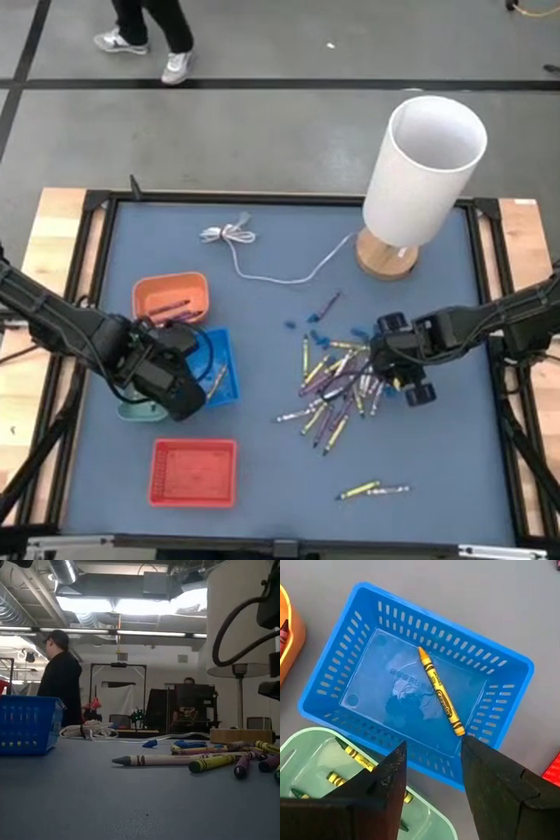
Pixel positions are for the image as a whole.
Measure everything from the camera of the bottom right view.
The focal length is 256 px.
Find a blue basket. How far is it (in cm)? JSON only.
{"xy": [496, 678], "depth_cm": 23.3}
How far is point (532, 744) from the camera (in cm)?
25.0
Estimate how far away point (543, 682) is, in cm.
25.1
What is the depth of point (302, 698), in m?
0.190
